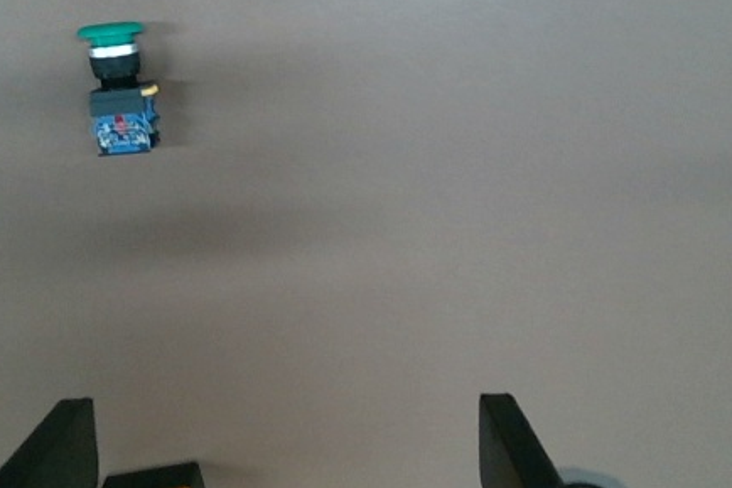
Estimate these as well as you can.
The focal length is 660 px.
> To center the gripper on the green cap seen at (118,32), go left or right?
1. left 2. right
1
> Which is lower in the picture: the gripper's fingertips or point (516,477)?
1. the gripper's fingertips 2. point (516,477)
2
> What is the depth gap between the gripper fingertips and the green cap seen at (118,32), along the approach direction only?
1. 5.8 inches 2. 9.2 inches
2
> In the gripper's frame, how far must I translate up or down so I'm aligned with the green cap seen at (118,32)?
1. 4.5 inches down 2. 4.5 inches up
2
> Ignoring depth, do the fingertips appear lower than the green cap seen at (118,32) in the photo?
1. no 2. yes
2
